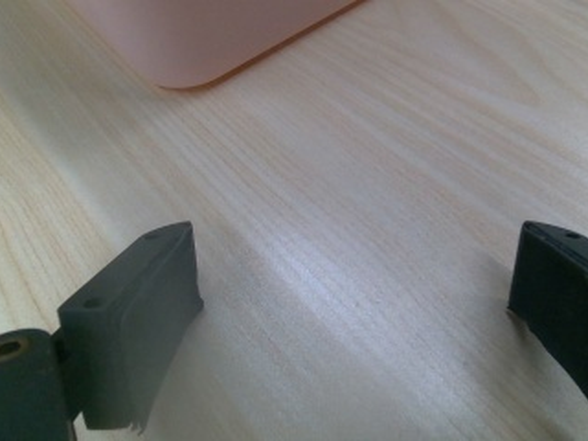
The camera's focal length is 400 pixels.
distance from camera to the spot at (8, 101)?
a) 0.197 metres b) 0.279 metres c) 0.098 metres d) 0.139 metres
a) 0.197 metres
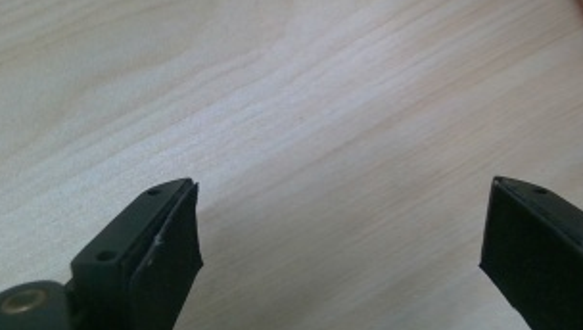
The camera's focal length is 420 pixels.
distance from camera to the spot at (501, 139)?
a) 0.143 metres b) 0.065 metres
a) 0.143 metres
